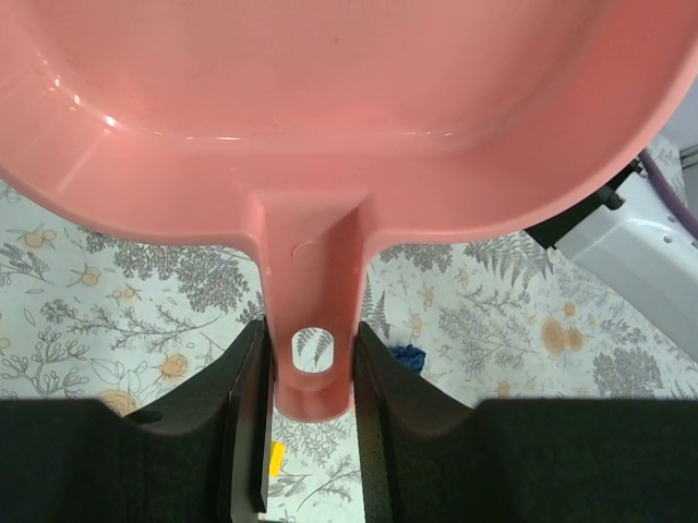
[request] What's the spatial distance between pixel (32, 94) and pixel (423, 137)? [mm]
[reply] 91 mm
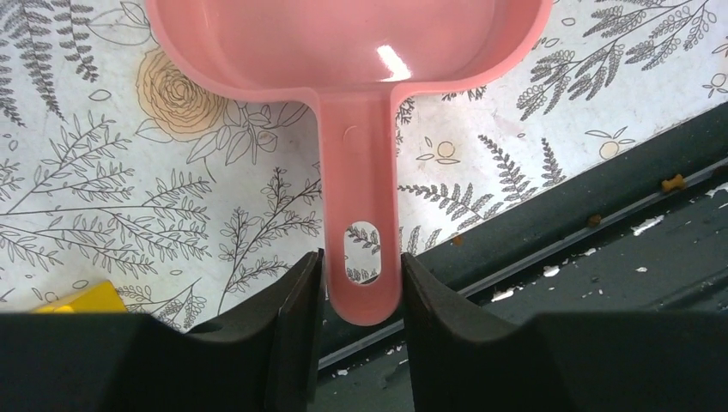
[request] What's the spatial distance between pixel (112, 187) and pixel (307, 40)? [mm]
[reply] 110 mm
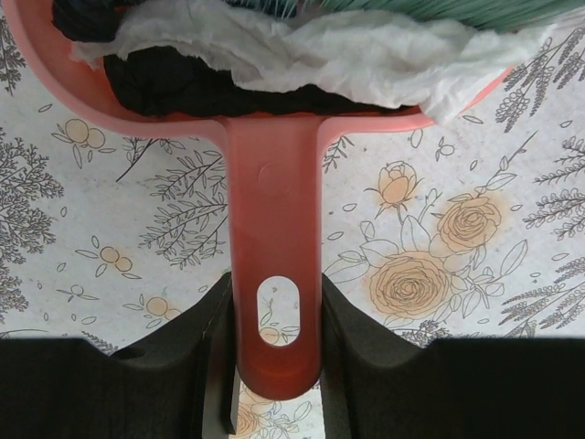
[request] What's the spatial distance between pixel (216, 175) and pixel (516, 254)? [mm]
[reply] 142 mm
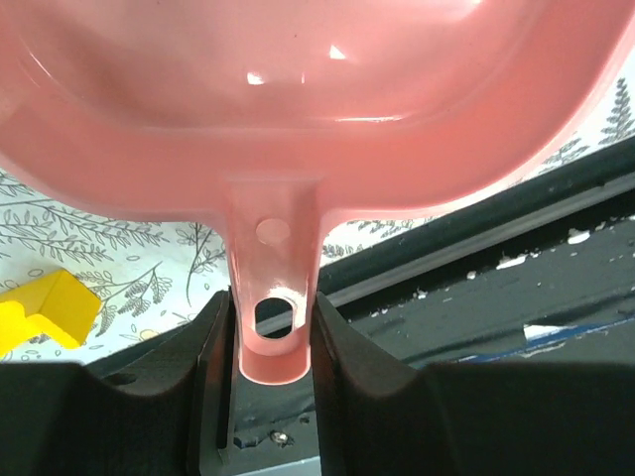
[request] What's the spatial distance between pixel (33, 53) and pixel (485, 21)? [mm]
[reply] 112 mm
